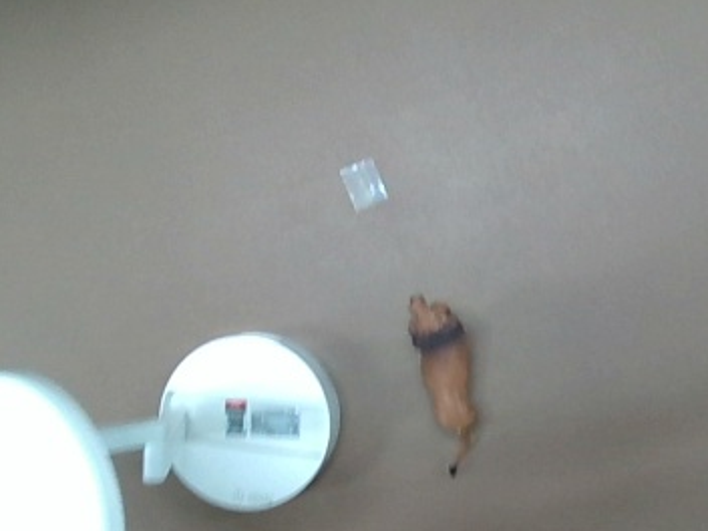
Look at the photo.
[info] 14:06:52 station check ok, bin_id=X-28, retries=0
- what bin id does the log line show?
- it's X-28
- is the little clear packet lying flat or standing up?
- it's lying flat on the surface.
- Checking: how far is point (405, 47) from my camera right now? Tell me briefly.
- 21.6 inches.
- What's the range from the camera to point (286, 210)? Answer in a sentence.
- That's 22.0 inches.
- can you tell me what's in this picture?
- a toy lion, a small clear plastic packet and a white object with a round base sit on a plain brownish surface.
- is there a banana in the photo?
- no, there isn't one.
